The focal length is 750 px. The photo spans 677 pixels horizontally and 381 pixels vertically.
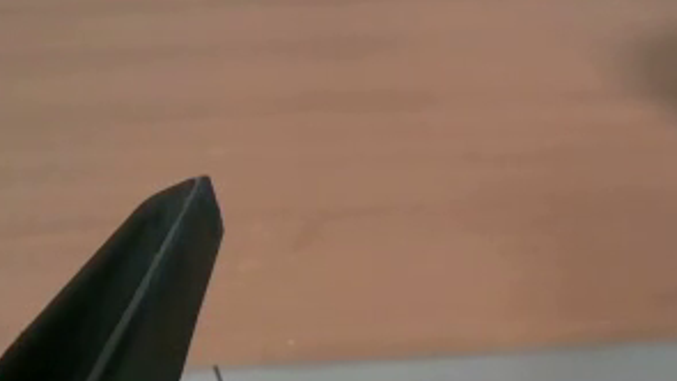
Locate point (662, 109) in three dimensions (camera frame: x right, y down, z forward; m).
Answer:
(0.263, -0.067, 0.583)

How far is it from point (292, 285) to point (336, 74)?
0.260 metres

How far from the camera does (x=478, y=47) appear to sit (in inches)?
27.03

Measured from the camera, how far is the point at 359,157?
56.0 cm

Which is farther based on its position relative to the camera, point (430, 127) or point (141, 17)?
point (141, 17)

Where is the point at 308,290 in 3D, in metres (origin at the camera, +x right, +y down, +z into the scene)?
(-0.017, 0.060, 0.454)

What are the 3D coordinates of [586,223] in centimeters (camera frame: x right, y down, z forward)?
(16.5, 2.2, 48.0)

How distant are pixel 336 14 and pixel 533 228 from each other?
369 mm

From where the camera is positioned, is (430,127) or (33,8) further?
(33,8)

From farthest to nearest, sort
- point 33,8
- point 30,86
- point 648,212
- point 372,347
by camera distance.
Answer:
1. point 33,8
2. point 30,86
3. point 648,212
4. point 372,347

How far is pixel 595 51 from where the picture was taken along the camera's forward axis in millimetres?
669

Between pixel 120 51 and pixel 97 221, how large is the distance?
252 mm

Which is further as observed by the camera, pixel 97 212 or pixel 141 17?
pixel 141 17

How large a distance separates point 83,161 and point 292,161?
0.506ft

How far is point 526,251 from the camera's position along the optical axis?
46.3 cm

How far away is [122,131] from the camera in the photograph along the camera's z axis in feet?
2.012

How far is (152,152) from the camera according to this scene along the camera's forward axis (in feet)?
1.923

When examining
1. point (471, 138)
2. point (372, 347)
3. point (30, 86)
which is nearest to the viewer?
point (372, 347)

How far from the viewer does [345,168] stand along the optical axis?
1.806ft

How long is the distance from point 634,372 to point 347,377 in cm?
17.5

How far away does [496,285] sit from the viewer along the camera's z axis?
442 millimetres

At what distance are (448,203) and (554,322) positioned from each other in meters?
0.125

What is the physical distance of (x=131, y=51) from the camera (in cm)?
72.3
